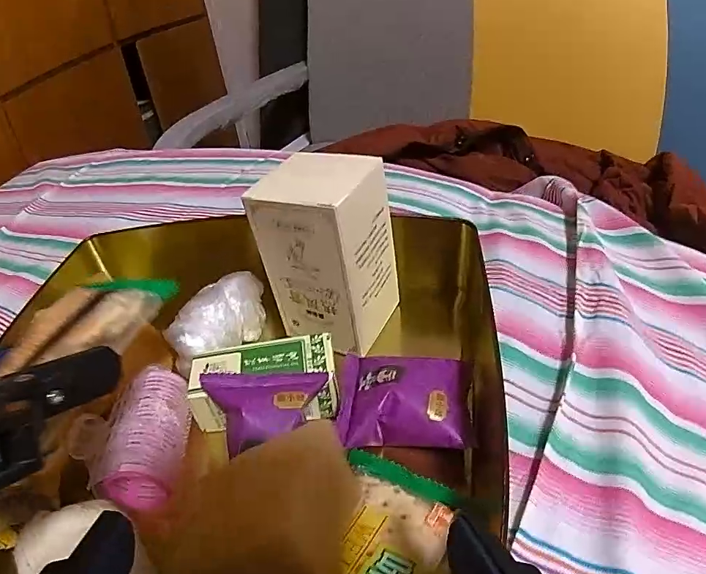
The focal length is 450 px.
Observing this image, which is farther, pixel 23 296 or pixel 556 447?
pixel 23 296

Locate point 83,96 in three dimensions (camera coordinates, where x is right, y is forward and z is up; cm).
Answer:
(-63.9, 92.0, 52.6)

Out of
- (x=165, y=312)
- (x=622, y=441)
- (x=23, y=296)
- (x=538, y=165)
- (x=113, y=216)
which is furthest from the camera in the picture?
(x=538, y=165)

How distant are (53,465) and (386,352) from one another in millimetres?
183

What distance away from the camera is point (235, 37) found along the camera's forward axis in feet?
4.236

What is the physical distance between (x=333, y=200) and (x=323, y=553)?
0.442 feet

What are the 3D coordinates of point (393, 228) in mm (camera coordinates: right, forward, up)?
(24, 264, 35)

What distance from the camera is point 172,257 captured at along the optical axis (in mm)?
301

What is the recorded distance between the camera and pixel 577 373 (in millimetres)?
225

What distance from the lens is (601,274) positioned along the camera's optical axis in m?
0.278

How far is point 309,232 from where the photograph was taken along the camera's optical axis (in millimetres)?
198

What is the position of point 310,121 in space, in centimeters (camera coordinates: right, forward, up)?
(-8.8, 102.9, 40.2)

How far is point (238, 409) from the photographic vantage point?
0.572 ft

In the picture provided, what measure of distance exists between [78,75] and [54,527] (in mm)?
1147

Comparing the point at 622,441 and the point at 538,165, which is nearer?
the point at 622,441

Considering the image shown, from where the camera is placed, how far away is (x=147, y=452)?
0.530 feet

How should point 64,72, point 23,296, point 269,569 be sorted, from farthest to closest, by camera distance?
point 64,72, point 23,296, point 269,569

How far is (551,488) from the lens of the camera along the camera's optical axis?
177mm

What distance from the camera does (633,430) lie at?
193mm

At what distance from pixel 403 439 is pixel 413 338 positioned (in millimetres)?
83

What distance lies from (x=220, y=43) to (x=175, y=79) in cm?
25.9

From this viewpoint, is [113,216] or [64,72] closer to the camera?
[113,216]

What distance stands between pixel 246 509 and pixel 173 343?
0.430ft
